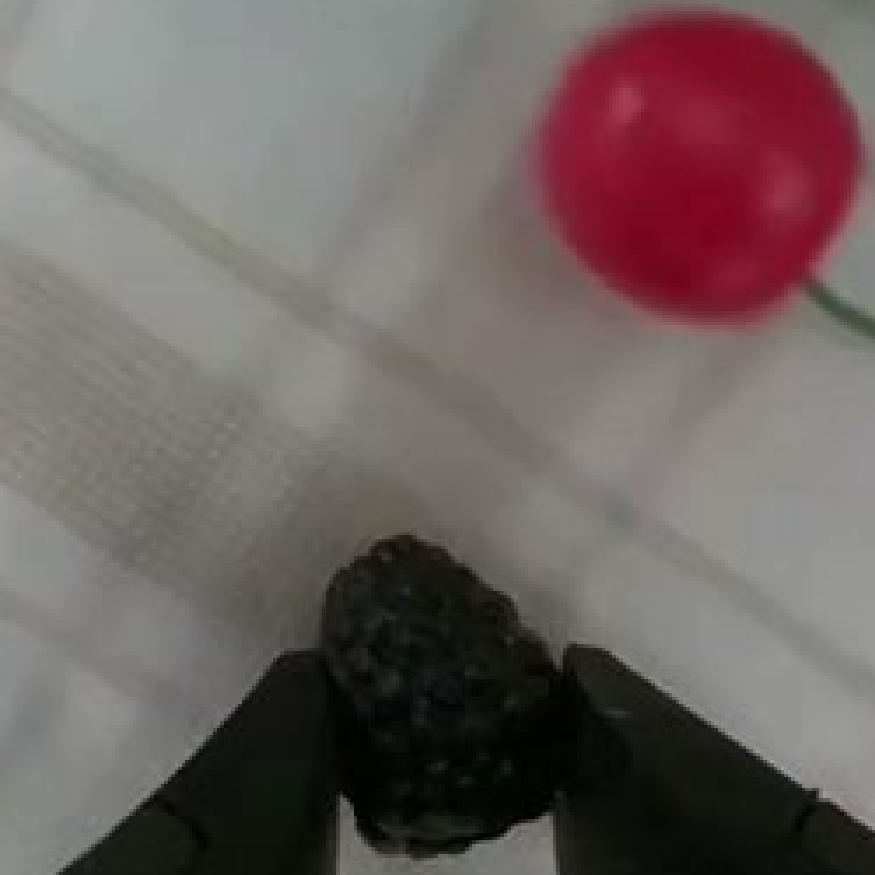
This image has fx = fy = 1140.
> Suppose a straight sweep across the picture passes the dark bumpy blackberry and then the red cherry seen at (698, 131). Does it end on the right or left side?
right
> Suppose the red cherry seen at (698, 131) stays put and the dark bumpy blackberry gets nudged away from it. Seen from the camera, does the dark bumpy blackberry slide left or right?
left
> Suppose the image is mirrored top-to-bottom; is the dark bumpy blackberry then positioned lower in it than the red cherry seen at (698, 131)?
no
